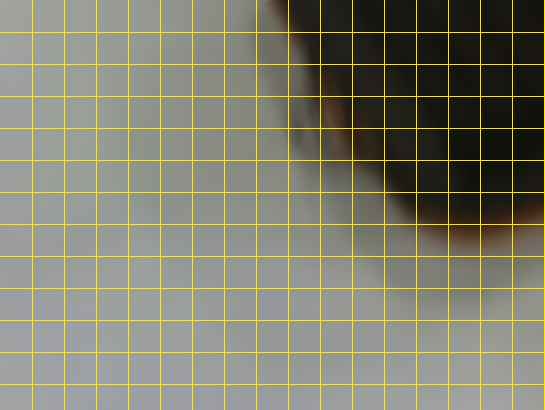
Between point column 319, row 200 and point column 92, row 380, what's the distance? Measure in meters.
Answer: Looks like 0.141 m.
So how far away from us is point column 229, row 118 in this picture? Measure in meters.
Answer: Estimated at 0.643 m.
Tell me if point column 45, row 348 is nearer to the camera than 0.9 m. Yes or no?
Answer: Yes
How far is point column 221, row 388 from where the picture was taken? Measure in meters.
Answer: I'd say 0.594 m.
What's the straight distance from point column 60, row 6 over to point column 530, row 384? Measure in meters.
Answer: Estimated: 0.318 m.
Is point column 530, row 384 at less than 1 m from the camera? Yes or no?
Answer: Yes
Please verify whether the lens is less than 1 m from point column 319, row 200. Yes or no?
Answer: Yes
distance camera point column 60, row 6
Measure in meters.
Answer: Depth: 0.675 m.
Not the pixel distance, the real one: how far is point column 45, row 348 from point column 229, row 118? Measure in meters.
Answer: It comes to 0.147 m.
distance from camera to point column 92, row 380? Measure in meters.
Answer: 0.603 m or so.
